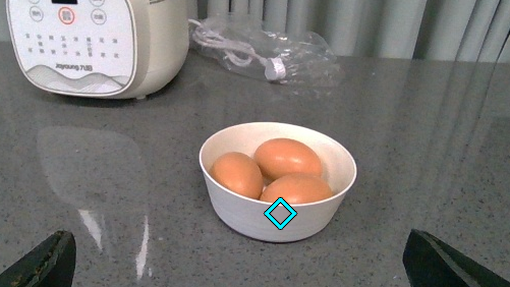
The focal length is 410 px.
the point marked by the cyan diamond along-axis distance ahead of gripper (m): 0.138
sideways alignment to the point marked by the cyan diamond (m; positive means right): 0.045
